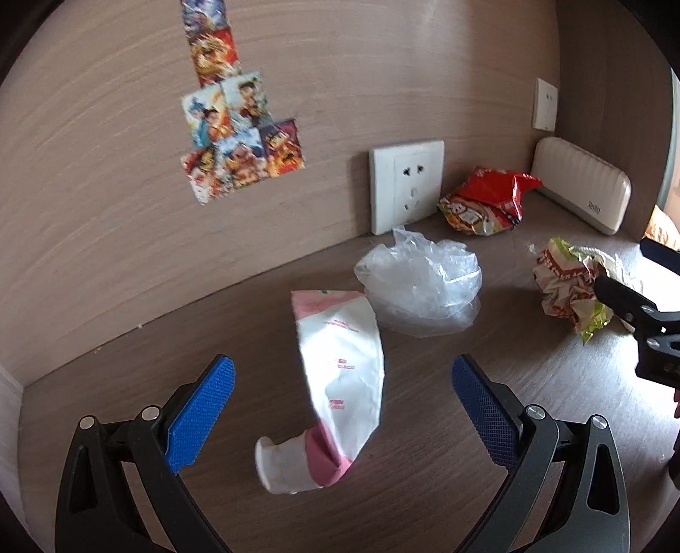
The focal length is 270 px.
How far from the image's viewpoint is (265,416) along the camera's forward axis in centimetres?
13.6

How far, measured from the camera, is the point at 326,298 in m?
0.172

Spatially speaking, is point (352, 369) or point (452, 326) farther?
point (452, 326)

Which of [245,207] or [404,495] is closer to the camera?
[404,495]

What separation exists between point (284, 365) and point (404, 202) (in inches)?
7.13

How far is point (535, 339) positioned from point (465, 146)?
21.2cm

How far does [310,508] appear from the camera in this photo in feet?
0.309

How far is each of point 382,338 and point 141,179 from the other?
199 mm

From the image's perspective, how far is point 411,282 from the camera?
0.147 meters

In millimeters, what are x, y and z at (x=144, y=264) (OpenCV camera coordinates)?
(-155, -12, 170)

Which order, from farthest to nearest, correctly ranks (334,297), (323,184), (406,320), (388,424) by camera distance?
(323,184) → (334,297) → (406,320) → (388,424)

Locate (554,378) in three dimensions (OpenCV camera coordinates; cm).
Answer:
(14.5, 6.7, 12.6)

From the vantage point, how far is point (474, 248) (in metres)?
0.231

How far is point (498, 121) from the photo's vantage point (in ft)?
0.796

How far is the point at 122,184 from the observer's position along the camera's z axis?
5.10 inches

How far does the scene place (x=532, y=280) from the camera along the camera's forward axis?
0.193 meters

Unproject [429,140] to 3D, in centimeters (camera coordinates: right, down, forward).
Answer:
(8.6, -13.1, 22.2)

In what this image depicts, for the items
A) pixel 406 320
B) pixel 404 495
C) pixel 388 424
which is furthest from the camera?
pixel 406 320

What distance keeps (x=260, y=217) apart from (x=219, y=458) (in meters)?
0.173

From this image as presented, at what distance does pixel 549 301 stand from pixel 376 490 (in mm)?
172

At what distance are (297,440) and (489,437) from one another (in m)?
0.080

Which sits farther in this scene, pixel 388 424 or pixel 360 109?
pixel 360 109

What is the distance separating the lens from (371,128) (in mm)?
194
